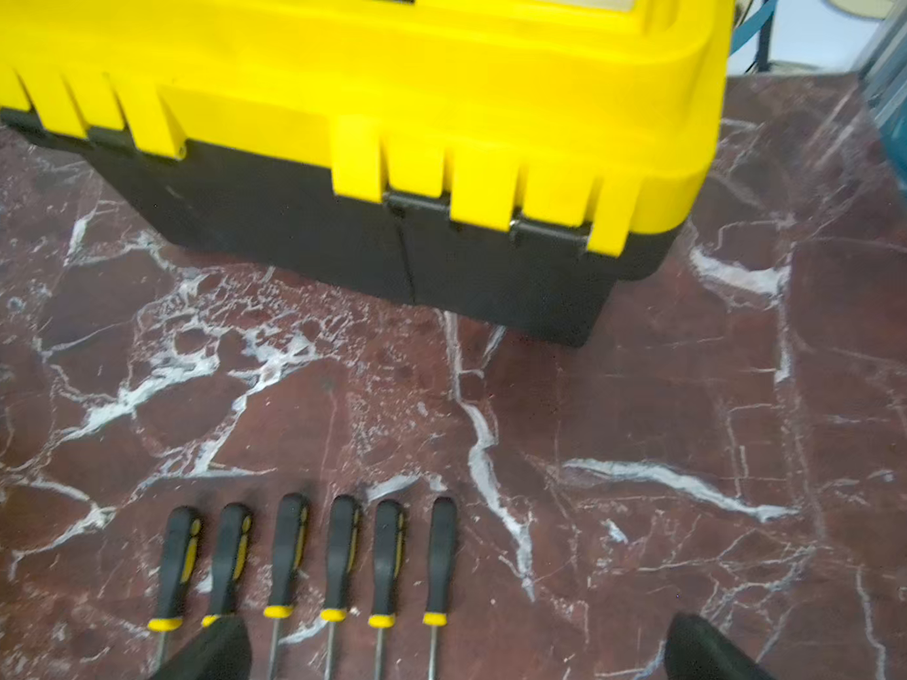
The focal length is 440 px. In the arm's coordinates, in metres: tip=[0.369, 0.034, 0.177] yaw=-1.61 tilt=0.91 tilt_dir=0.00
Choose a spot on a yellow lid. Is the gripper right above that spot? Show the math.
Yellow lid: at (547, 107)
Spot straight below the gripper: (472, 623)
Gap right in the picture ≈ 0.030 m
Gap up in the picture ≈ 0.149 m
Picture right, in the arm's axes = (cos(yaw), sin(yaw)) = (cos(-1.61), sin(-1.61)) = (-0.039, -0.999)
Picture up, in the arm's axes = (-sin(yaw), cos(yaw)) = (0.999, -0.039)
Move = gap right × picture right + gap up × picture up = 0.030 × (-0.039, -0.999) + 0.149 × (0.999, -0.039) = (0.148, -0.036) m
Target = tip + move = (0.369, 0.034) + (0.148, -0.036) = (0.517, -0.002) m
Distance to move = √(0.148² + (-0.036)²) = 0.152 m
Lined up (within 0.02 m)? 0.152 ≥ 0.02, so no
